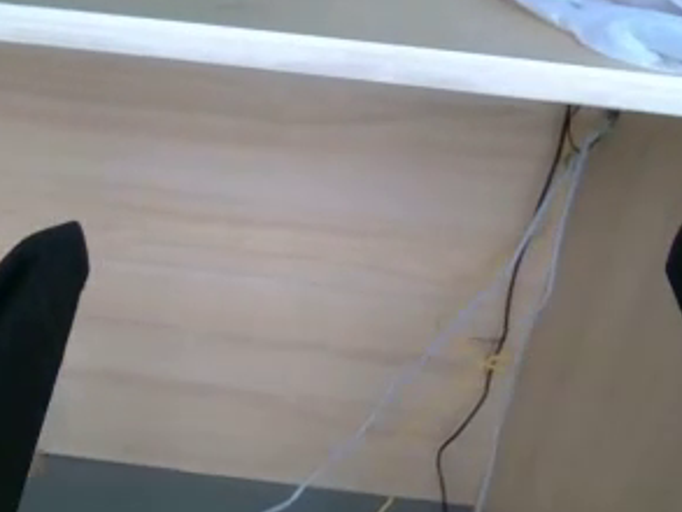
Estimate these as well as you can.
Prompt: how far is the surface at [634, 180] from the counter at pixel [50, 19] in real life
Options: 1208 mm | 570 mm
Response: 570 mm

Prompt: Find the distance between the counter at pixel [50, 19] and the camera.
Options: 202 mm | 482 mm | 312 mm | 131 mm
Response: 312 mm

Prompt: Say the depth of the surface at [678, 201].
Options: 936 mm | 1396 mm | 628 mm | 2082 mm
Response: 628 mm

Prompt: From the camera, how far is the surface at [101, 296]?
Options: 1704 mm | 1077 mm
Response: 1077 mm

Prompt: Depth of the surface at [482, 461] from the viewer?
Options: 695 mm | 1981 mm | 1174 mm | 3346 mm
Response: 1174 mm

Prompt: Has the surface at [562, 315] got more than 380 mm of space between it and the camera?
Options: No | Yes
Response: Yes

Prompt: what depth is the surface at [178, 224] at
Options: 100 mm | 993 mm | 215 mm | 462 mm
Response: 993 mm

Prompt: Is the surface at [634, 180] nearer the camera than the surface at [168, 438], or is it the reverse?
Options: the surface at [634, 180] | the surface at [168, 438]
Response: the surface at [634, 180]

